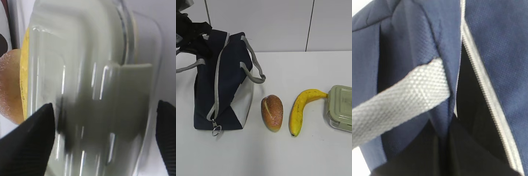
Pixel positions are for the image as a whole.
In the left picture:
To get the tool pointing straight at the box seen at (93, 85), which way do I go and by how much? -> left by 0.005 metres, up by 0.031 metres
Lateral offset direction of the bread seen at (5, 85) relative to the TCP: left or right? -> left
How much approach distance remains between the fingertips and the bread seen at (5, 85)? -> around 0.154 metres
